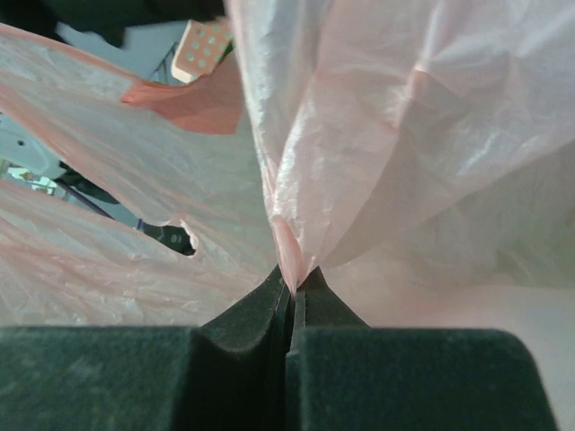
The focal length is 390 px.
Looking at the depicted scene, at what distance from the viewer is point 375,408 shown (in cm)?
2.9

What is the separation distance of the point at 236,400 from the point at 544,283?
0.798 ft

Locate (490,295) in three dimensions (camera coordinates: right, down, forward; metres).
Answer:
(0.126, 0.050, 0.232)

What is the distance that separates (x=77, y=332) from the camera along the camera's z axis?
0.034 meters

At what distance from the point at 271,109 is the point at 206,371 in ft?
0.375

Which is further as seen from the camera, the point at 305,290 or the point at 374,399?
the point at 305,290

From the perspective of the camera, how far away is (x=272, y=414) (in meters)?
0.065

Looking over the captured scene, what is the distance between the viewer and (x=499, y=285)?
0.233 metres

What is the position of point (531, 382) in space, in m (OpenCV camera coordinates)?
(0.019, 0.013, 0.029)

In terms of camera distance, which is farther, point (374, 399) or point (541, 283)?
point (541, 283)

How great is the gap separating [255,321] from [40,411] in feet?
0.181

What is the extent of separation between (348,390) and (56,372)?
0.077ft

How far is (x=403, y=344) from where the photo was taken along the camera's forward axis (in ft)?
0.105

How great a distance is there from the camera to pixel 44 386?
0.032m

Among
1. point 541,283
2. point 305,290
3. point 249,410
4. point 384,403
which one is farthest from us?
point 541,283

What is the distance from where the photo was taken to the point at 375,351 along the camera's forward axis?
1.25 inches

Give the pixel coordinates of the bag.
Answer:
(393, 135)

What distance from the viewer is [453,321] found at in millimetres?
227
